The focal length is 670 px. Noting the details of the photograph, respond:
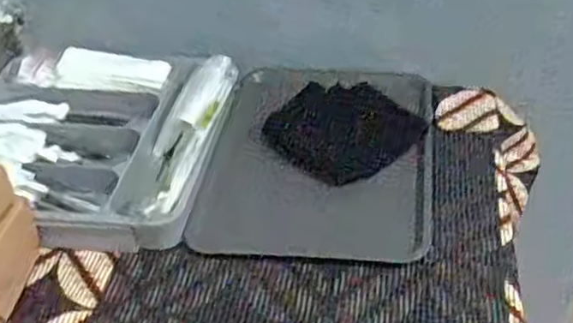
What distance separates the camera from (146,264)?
0.79 meters

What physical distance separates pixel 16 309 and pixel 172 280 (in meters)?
0.17

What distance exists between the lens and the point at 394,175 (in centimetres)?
92.3

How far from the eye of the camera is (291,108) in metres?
0.91

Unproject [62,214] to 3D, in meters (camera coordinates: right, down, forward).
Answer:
(-0.260, 0.061, 0.808)

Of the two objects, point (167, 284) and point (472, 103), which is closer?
point (167, 284)

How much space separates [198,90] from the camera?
982 millimetres

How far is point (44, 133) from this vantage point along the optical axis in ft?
3.05

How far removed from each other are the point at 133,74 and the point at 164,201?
283 millimetres

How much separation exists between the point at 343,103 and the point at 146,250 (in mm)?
324

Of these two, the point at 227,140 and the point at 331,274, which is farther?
the point at 227,140

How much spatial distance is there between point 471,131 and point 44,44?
0.71 m

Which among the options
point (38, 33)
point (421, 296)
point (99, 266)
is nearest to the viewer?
point (421, 296)

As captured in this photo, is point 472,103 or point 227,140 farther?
point 472,103

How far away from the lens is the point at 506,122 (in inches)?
40.38

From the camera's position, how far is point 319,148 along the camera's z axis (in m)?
0.91

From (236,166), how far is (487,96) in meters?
0.40

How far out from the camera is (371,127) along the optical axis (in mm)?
915

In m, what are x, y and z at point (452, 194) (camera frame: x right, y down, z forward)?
(0.233, 0.047, 0.921)

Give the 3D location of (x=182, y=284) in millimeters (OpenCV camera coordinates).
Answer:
(-113, 134, 752)

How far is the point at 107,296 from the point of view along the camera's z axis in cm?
76.8

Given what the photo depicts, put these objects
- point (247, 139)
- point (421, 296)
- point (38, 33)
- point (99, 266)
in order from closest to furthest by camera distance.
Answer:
point (421, 296) < point (99, 266) < point (247, 139) < point (38, 33)

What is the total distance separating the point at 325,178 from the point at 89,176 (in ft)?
1.00
